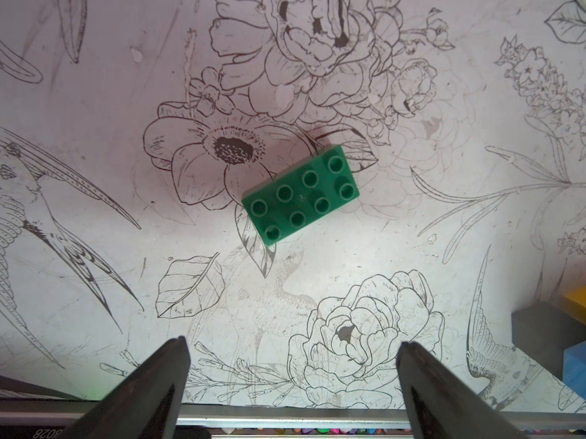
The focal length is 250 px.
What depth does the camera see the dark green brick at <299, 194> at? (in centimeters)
Maybe 14.0 centimeters.
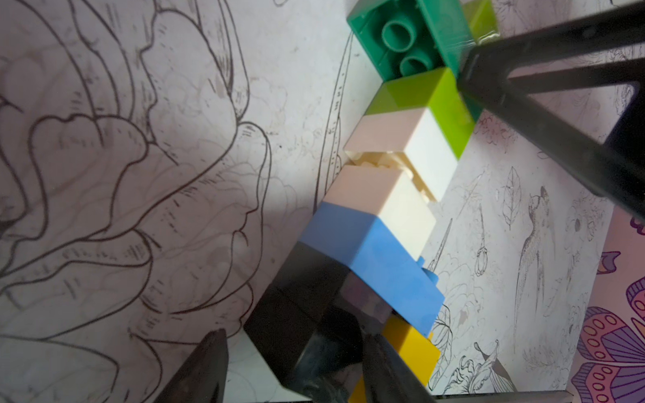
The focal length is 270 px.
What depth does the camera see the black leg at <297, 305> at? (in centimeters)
Maybe 9.7 centimeters.
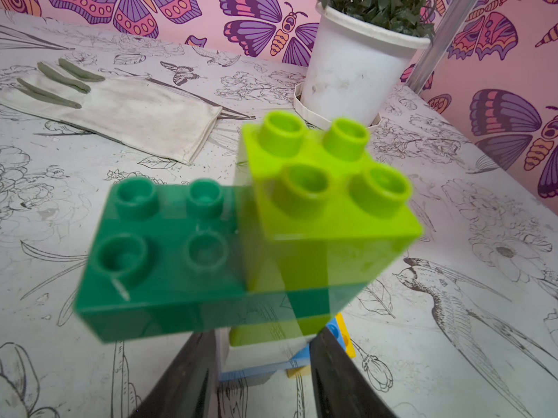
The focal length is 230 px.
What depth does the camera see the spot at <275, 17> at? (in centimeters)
Maybe 54.9 centimeters.
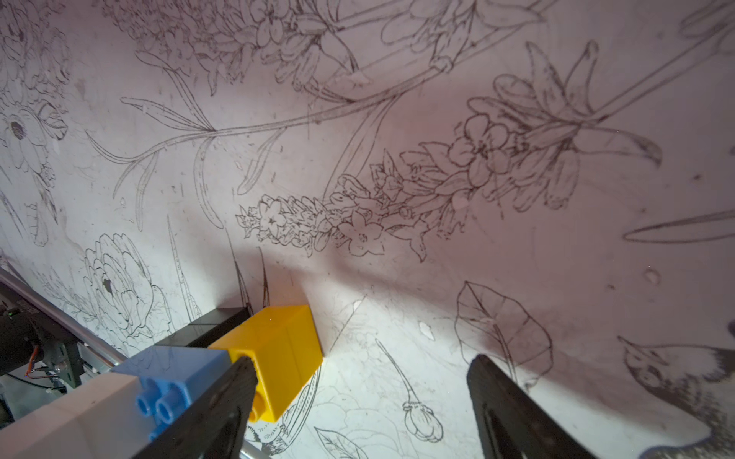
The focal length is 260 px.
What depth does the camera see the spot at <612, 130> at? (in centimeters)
Maybe 7.6 centimeters.
